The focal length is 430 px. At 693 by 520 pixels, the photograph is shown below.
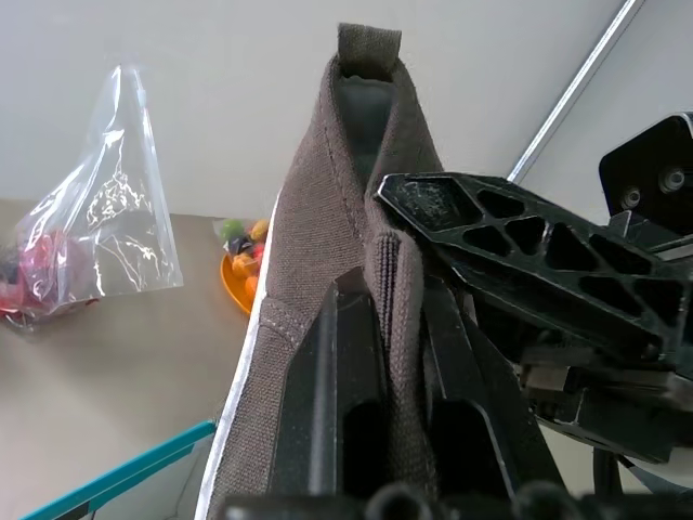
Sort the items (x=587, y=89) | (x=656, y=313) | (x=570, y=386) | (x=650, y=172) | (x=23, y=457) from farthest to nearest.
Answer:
(x=587, y=89) > (x=23, y=457) > (x=650, y=172) > (x=570, y=386) > (x=656, y=313)

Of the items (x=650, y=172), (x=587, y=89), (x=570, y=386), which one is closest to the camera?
(x=570, y=386)

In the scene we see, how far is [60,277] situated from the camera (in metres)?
0.30

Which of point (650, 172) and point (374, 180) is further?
point (650, 172)

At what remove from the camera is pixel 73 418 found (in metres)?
0.30

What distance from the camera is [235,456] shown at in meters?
0.09

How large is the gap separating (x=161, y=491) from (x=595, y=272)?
9.95 inches

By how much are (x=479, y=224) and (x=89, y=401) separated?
13.06 inches

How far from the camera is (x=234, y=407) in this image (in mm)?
99

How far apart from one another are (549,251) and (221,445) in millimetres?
83

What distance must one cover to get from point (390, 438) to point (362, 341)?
15 mm

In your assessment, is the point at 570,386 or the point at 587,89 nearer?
the point at 570,386

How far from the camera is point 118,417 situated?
313mm

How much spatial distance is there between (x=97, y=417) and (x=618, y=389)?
33.1cm

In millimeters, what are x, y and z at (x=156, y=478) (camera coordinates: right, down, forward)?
(-100, 115, 225)

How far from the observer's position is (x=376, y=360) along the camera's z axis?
64 millimetres

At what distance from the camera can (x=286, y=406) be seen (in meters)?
0.06

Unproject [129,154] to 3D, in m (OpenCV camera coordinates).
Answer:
(-0.158, -0.080, 0.310)

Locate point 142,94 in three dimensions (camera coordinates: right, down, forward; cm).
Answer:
(-15.3, -12.8, 31.9)

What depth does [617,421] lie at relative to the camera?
0.10 metres

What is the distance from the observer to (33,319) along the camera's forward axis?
0.35 metres

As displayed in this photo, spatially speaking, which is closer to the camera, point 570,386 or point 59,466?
point 570,386

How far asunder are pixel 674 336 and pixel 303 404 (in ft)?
0.24
